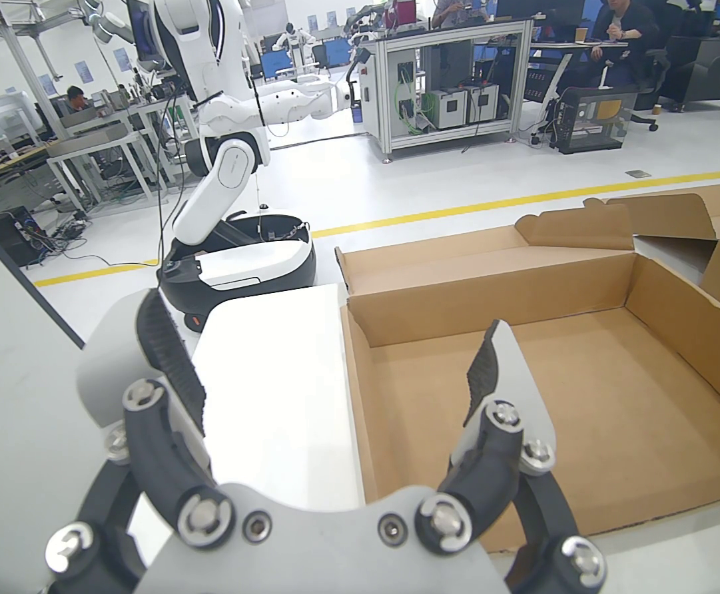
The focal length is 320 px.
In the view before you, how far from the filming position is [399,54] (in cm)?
252.3

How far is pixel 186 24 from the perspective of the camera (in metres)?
0.790

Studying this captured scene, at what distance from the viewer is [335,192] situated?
2514 millimetres

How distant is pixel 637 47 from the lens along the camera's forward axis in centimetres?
244.4

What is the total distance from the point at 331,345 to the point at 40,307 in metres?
0.438

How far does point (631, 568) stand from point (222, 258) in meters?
1.382

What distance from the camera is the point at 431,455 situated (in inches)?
10.36

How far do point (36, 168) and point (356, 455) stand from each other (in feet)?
13.874

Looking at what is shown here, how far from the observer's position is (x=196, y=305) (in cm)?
130.2

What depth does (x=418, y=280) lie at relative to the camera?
0.374 meters

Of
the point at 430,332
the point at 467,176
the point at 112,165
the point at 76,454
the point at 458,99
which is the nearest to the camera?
the point at 430,332

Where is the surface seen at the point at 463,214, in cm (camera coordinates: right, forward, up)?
(63.1, 204.1, 50.5)

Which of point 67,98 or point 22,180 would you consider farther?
point 67,98

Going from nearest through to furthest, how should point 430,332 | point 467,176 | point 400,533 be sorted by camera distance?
point 400,533 < point 430,332 < point 467,176

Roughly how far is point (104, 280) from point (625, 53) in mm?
4171

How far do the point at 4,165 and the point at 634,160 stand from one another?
505.4cm

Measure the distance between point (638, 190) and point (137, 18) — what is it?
8.874 ft

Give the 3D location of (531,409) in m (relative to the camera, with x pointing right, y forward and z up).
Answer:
(0.046, 0.089, -0.030)

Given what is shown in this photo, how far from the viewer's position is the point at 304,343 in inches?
15.31

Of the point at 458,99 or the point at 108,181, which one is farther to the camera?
the point at 108,181

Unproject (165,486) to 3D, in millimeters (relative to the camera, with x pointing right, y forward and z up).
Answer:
(-40, 60, -40)

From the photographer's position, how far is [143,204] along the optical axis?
2.853 metres

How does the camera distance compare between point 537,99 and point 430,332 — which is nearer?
point 430,332
